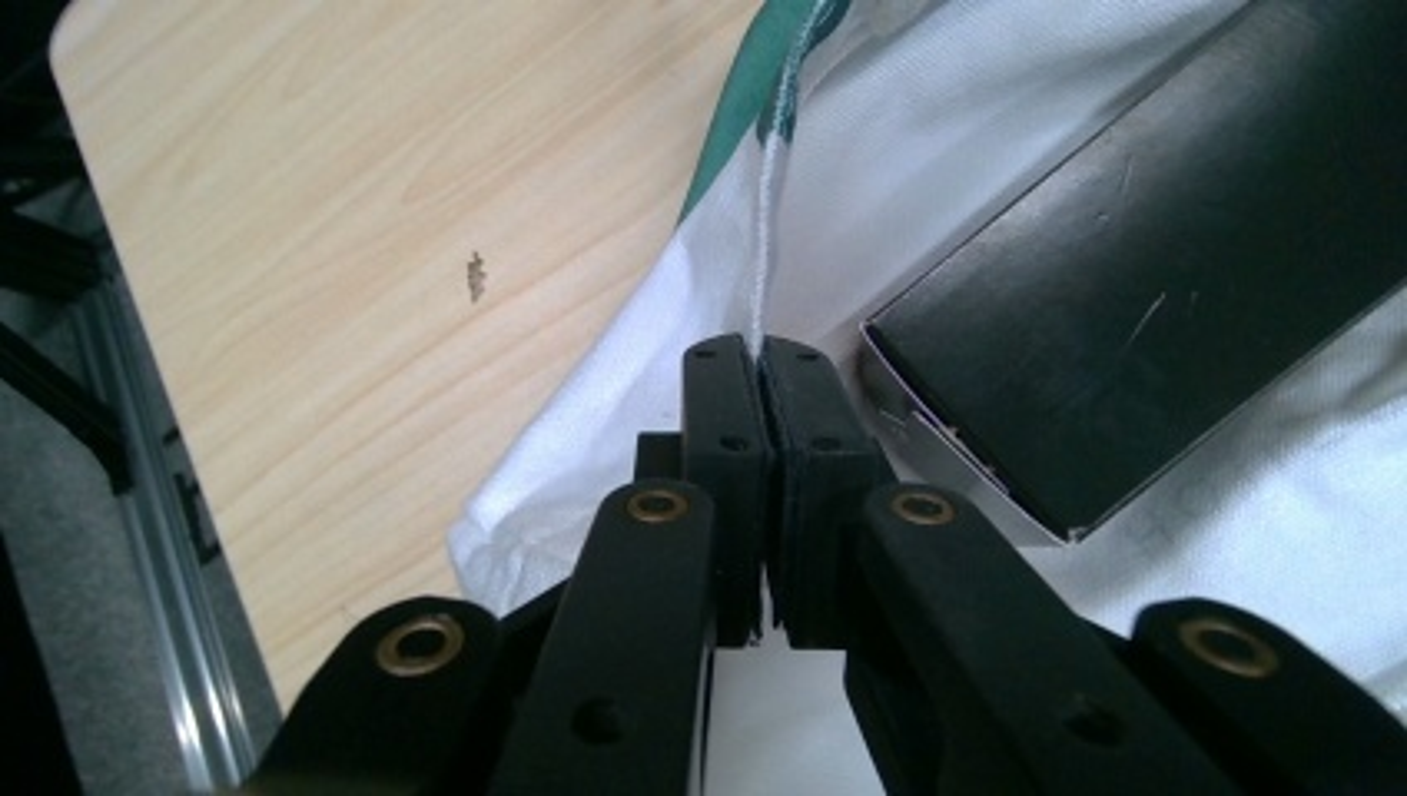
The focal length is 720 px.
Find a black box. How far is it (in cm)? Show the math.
Position in the image: (1166, 280)
Edge pixels: (1098, 133), (1289, 362)
Apparent size = √((1289 - 1098)² + (362 - 133)²) = 298 px
True size ≈ 4.7 cm
Distance from the camera = focal length · true size / apparent size = 720 · 4.7 / 298 = 11.4 cm
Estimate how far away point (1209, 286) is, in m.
0.113
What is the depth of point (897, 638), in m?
0.065
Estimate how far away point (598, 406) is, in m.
0.165
